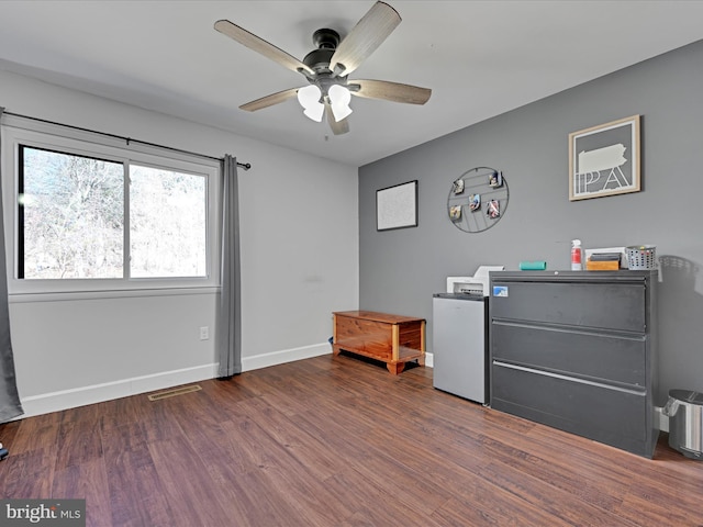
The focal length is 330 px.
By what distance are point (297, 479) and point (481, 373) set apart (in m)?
1.62

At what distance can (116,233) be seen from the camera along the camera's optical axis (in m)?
2.86

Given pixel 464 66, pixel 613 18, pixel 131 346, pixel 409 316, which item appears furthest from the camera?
pixel 409 316

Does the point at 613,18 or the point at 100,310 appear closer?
the point at 613,18

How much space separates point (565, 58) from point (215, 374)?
12.9 ft

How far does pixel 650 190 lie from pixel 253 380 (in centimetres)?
356

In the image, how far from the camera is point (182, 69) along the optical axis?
7.77 feet

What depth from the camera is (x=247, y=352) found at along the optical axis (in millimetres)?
3564

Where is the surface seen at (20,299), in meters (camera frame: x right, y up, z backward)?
(-2.43, -0.26, -2.42)

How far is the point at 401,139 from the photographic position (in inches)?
144

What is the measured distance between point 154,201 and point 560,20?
3371mm

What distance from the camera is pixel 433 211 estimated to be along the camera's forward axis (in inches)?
145

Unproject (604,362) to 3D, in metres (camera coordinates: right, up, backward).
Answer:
(1.56, -0.61, -2.03)

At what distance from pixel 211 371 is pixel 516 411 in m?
2.76

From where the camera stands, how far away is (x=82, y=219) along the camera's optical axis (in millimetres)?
2703

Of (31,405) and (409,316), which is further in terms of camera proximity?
(409,316)

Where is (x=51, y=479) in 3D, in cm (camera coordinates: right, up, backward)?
(-155, -111, -170)

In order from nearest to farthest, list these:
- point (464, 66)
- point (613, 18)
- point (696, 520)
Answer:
point (696, 520)
point (613, 18)
point (464, 66)

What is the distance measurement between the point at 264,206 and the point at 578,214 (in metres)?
3.00

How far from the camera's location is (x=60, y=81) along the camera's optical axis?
2520mm

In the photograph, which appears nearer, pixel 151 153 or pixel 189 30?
pixel 189 30

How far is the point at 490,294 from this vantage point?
261 centimetres

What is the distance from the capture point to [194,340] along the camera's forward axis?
324 cm
